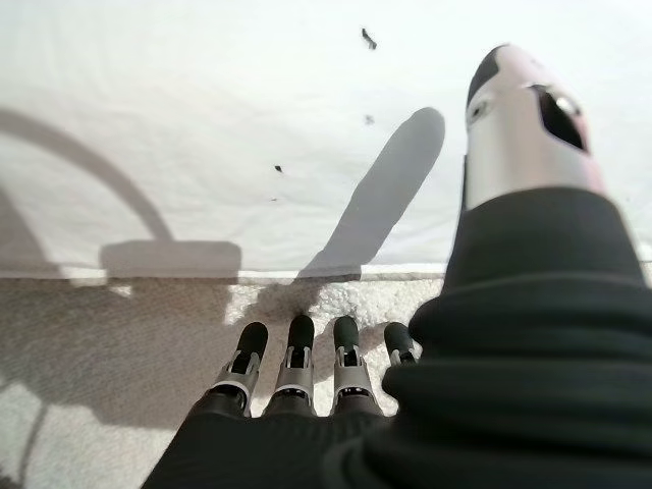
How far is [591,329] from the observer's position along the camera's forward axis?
46mm

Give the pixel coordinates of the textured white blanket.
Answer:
[122,336]
